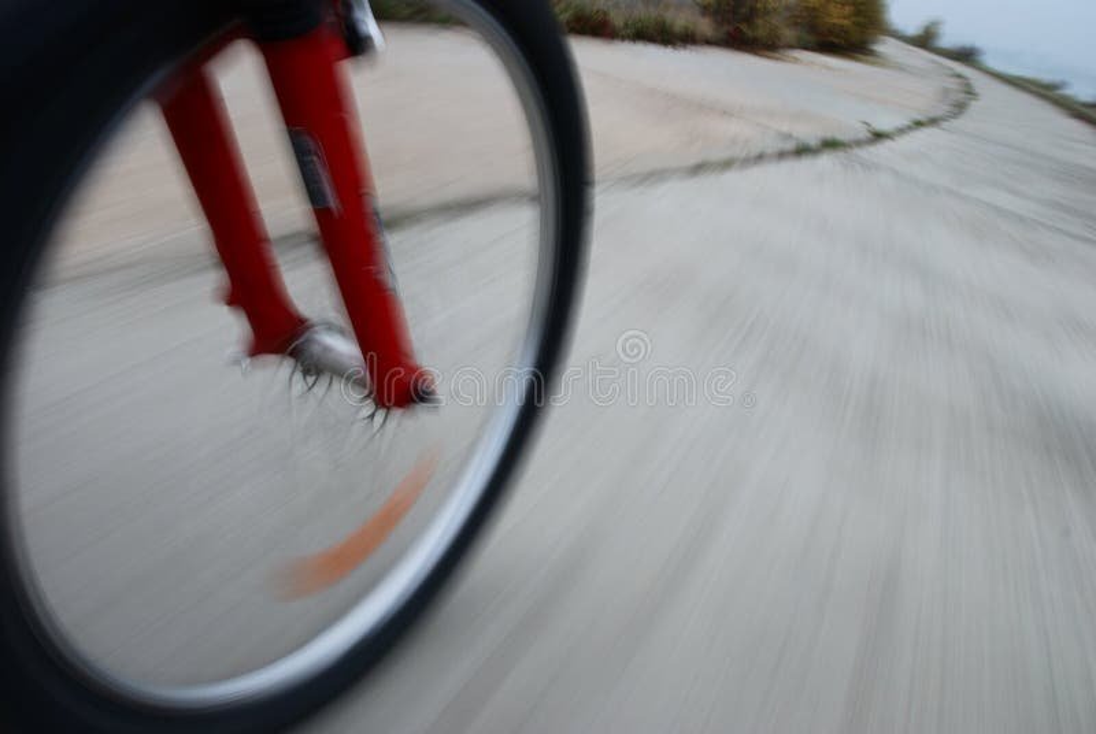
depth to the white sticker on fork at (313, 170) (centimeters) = 69.4
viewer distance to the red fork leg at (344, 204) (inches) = 28.4
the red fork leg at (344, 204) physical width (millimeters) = 41
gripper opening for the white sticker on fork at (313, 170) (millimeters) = 19
